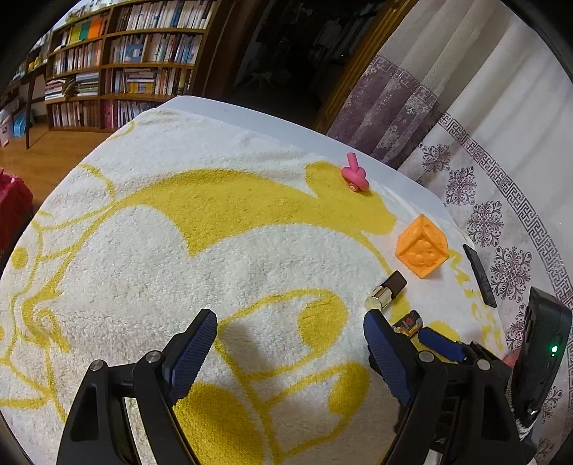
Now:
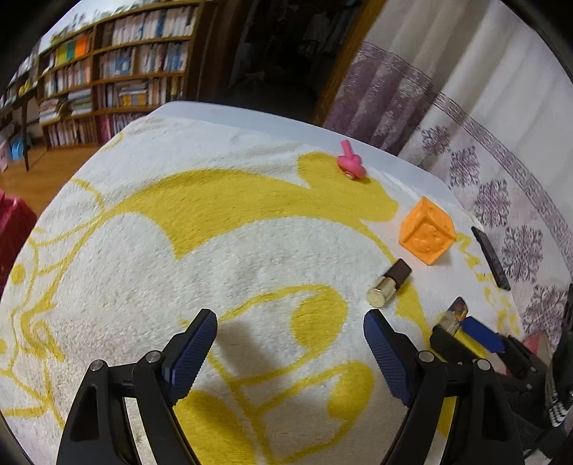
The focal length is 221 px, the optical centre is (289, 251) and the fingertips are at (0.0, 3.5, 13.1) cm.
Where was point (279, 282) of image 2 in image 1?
[287, 285]
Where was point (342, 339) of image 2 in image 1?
[342, 341]
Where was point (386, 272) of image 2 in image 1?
[384, 282]
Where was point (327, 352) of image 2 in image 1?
[329, 352]
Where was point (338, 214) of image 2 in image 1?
[341, 224]
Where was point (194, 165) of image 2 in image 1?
[207, 164]
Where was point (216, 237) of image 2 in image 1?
[228, 237]
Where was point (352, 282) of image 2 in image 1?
[352, 290]
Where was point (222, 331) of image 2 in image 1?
[235, 328]
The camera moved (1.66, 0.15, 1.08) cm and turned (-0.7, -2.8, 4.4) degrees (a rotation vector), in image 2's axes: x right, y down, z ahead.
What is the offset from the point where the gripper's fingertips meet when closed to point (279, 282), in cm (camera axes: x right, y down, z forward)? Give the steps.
Match in image 1: (287, 285)
Lens distortion: small
With the camera's turn undone = (287, 285) rotated by (0.7, 2.8, -4.4) degrees = (300, 282)
Disparity in x = 300 − 279 = 21 px
Pixels from centre = 300 − 289 = 11 px
Depth = (focal length × move right − pixels from centre × move ahead) ÷ disparity = (221 × 1.66 − 11 × 1.08) ÷ 21 = (366.86 − 11.88) ÷ 21 = 354.98 ÷ 21 = 16.9 cm
Right of the camera = (x − centre x) × depth ÷ focal length = (279 − 289) × 16.9 ÷ 221 = -0.8 cm
Down from the camera = (y − centre y) × depth ÷ focal length = (282 − 251) × 16.9 ÷ 221 = 2.4 cm
From the fingertips = (right, down, depth) − fingertips = (-0.8, 2.4, 16.9) − (0.0, 3.5, 13.1) = (-0.8, -1.1, 3.8) cm
Would the fingertips close on that exact spot? no
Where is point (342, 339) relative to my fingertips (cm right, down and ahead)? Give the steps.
Match in image 1: (342, 341)
Lens distortion: too large to triangulate
Depth ≈ 14.7 cm
Right of the camera ≈ 3.8 cm
Down from the camera ≈ 6.4 cm
From the fingertips = (right, down, depth) − fingertips = (3.8, 6.4, 14.7) − (0.0, 3.5, 13.1) = (3.8, 2.9, 1.6) cm
Would the fingertips close on that exact spot? no
